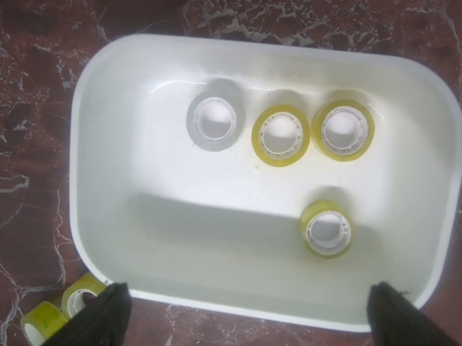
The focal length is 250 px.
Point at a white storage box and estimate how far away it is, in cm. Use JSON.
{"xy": [166, 242], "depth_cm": 22.8}
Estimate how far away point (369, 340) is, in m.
0.237
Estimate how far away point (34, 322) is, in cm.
22.8
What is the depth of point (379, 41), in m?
0.209
